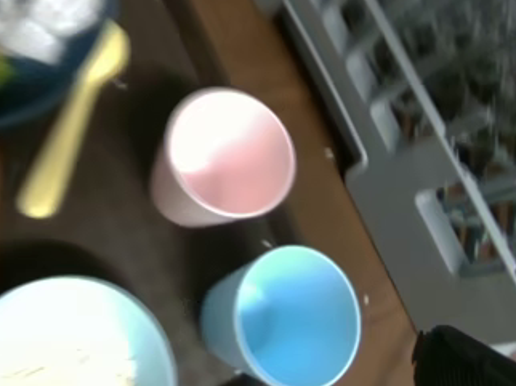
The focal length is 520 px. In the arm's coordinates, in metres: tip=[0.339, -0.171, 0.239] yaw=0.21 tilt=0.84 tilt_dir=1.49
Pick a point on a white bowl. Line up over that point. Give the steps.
White bowl: at (60, 301)
Where the gripper would land: (54, 351)
Gap right in the picture: about -0.001 m
Gap up in the picture: about 0.027 m
Picture right, in the arm's axes = (cos(yaw), sin(yaw)) = (cos(0.21), sin(0.21)) = (0.978, 0.208)
Picture up, in the arm's axes = (-sin(yaw), cos(yaw)) = (-0.208, 0.978)
Move = gap right * picture right + gap up * picture up = -0.001 * (0.978, 0.208) + 0.027 * (-0.208, 0.978) = (-0.007, 0.026) m
Goal = tip + move = (0.339, -0.171) + (-0.007, 0.026) = (0.332, -0.145) m
Distance to move = sqrt((-0.007)^2 + 0.026^2) = 0.027 m
Lined up before the move (within 0.02 m)? 0.027 >= 0.02, so no
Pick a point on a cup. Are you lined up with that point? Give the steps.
Cup: at (281, 313)
Where the gripper would land: (54, 351)
Gap right in the picture: about 0.143 m
Gap up in the picture: about 0.026 m
Picture right, in the arm's axes = (cos(yaw), sin(yaw)) = (cos(0.21), sin(0.21)) = (0.978, 0.208)
Picture up, in the arm's axes = (-sin(yaw), cos(yaw)) = (-0.208, 0.978)
Move = gap right * picture right + gap up * picture up = 0.143 * (0.978, 0.208) + 0.026 * (-0.208, 0.978) = (0.134, 0.055) m
Goal = tip + move = (0.339, -0.171) + (0.134, 0.055) = (0.473, -0.116) m
Distance to move = sqrt(0.134^2 + 0.055^2) = 0.145 m
Lined up (within 0.02 m)? 0.145 >= 0.02, so no
